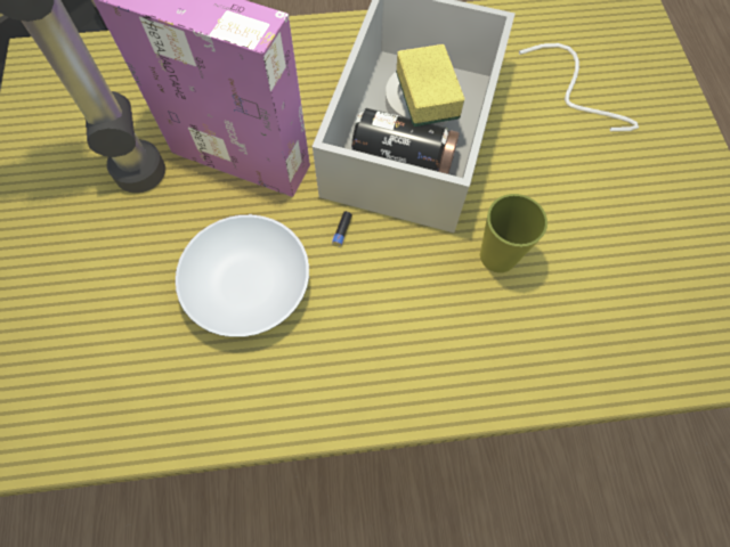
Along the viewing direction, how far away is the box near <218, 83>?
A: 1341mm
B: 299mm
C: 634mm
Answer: C
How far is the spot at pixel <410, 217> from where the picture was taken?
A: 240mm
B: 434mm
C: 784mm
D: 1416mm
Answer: C
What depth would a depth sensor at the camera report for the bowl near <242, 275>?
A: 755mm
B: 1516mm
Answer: A
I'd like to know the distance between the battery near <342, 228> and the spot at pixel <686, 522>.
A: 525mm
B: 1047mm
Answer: B
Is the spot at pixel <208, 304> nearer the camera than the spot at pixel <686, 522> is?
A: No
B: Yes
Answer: B
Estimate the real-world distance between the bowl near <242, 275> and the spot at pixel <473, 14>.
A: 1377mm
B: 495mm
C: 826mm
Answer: B
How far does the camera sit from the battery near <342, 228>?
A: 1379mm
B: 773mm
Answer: B
